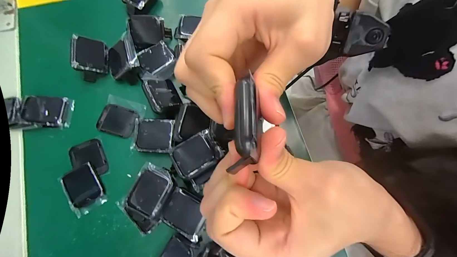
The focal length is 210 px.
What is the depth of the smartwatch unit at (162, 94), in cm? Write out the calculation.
Endpoints: (151, 79), (167, 112)
Actual size: about 4.0 cm
Size in the image = sqrt((167 - 151)^2 + (112 - 79)^2) = 37 px
Distance from the camera = focal length * actual size / size in the image = 210 * 4.0 / 37 = 22.7 cm
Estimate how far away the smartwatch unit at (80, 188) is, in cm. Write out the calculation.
Endpoints: (73, 169), (91, 204)
Actual size: about 4.0 cm
Size in the image = sqrt((91 - 73)^2 + (204 - 169)^2) = 39 px
Distance from the camera = focal length * actual size / size in the image = 210 * 4.0 / 39 = 21.5 cm
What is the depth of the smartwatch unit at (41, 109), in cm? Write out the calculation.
Endpoints: (21, 111), (64, 111)
Actual size: about 4.7 cm
Size in the image = 64 - 21 = 43 px
Distance from the camera = focal length * actual size / size in the image = 210 * 4.7 / 43 = 23.0 cm
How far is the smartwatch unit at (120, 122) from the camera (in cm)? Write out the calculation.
Endpoints: (100, 115), (135, 127)
Actual size: about 4.2 cm
Size in the image = sqrt((135 - 100)^2 + (127 - 115)^2) = 37 px
Distance from the camera = focal length * actual size / size in the image = 210 * 4.2 / 37 = 23.8 cm
